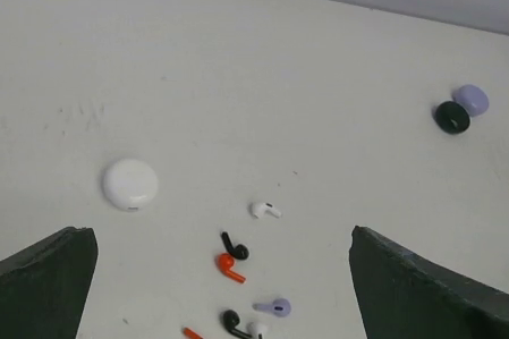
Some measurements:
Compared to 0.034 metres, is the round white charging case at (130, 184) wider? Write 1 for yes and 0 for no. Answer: 1
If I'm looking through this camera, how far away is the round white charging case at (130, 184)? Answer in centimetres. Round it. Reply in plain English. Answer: Relative to the camera, the round white charging case at (130, 184) sits at a depth of 40 centimetres.
